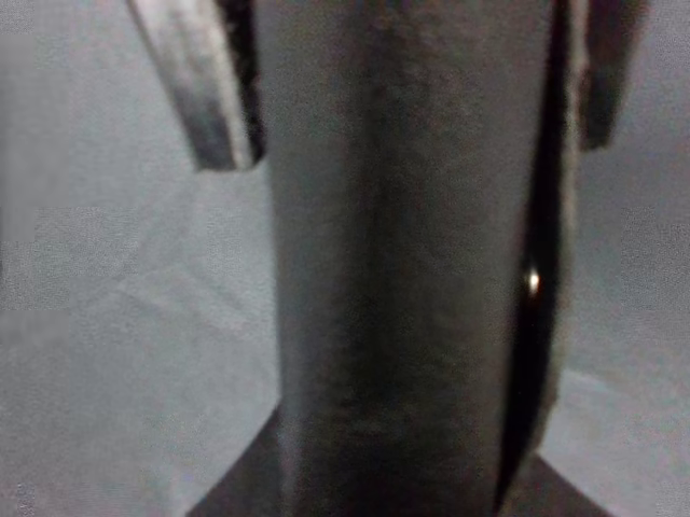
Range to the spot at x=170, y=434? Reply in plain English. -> Depth: 31.5 cm.
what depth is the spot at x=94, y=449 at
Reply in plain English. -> The camera is 32.0 cm from the spot at x=94, y=449.
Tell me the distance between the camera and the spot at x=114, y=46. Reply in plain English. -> That's 34.9 cm.
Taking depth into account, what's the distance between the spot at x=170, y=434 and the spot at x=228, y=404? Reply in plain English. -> They're about 3.1 cm apart.
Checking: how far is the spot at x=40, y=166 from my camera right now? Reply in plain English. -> Around 34.6 cm.
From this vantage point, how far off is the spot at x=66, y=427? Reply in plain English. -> Roughly 32.4 cm from the viewpoint.
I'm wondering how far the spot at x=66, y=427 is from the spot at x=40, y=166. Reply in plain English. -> My estimate is 13.4 cm.
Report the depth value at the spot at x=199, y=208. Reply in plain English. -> 32.8 cm from the camera.
